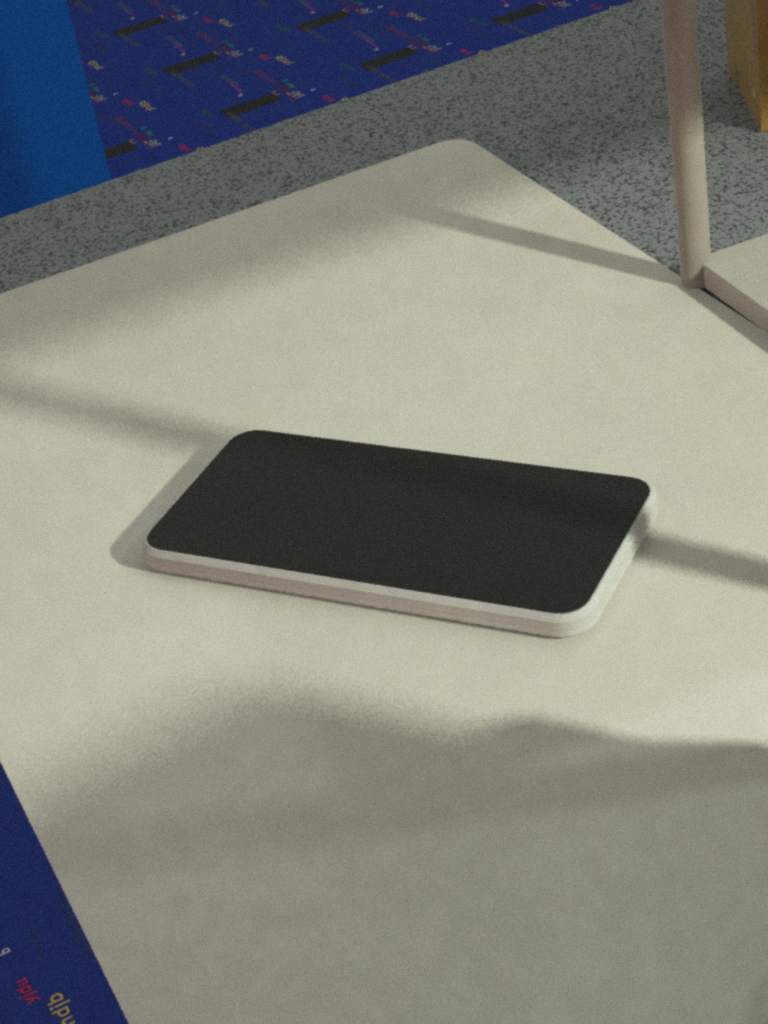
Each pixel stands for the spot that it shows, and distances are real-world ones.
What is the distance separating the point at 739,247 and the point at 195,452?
0.677 ft

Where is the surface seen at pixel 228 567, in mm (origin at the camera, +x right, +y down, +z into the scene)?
(-46, 16, 560)

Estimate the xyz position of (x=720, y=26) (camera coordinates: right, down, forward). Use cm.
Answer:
(15.4, -22.3, 87.0)

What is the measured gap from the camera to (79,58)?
220.7 cm

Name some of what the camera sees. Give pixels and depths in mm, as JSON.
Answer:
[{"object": "phone", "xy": [408, 530], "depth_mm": 560}]

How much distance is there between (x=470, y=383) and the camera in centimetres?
63.9

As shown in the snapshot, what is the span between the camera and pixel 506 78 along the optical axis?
85.8 centimetres

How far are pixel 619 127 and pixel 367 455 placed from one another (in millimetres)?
266

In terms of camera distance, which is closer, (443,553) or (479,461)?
(443,553)

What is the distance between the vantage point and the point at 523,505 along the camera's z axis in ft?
1.842

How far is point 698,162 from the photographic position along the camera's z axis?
642mm

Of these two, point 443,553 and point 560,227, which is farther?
point 560,227

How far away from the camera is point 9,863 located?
1.438 metres

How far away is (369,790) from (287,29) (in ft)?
8.163

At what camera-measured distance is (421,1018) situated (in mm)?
419

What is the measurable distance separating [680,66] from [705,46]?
0.800ft

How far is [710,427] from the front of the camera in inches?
23.44

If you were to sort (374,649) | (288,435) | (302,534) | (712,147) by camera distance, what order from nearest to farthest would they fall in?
(374,649) < (302,534) < (288,435) < (712,147)
